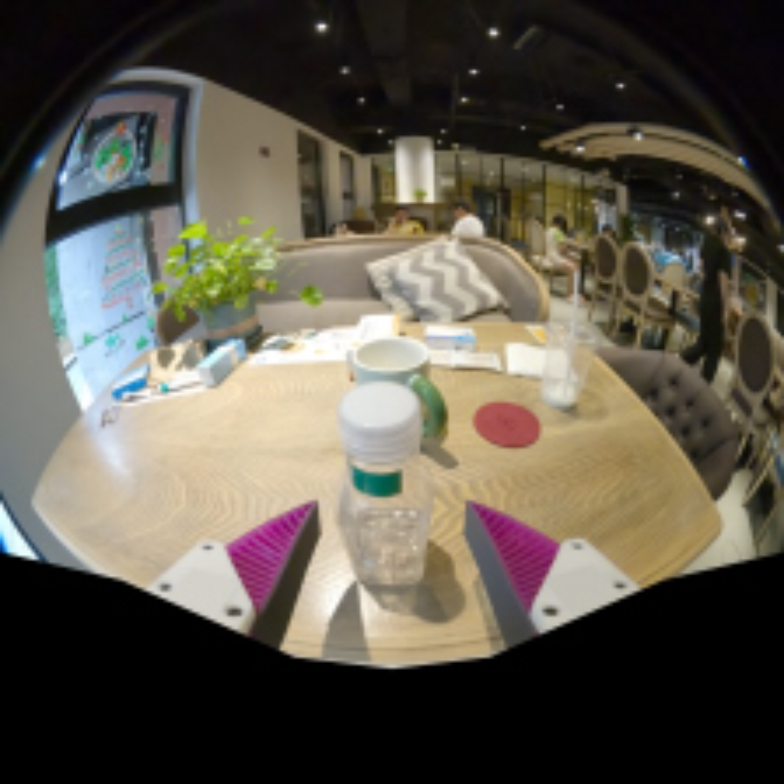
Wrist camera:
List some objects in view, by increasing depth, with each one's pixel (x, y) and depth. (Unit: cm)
- clear plastic bottle: [386, 495], 15.3 cm
- clear drinking glass: [568, 348], 33.8 cm
- red round coaster: [505, 425], 36.9 cm
- white mug: [390, 358], 37.7 cm
- green potted plant: [218, 274], 48.0 cm
- blue tissue pack: [225, 358], 50.2 cm
- wooden chair: [166, 327], 111.9 cm
- chevron pillow: [442, 281], 122.9 cm
- chevron pillow: [379, 274], 138.2 cm
- gray sofa: [337, 264], 144.6 cm
- wooden chair: [635, 264], 170.5 cm
- wooden chair: [607, 253], 210.6 cm
- wooden chair: [533, 232], 324.2 cm

